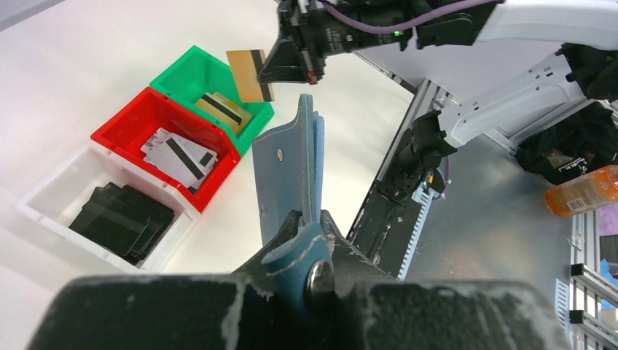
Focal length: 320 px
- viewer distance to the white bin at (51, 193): 16 in
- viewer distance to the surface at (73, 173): 17 in
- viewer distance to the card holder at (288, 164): 6 in
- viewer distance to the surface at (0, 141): 18 in
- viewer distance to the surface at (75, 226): 17 in
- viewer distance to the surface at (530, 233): 29 in
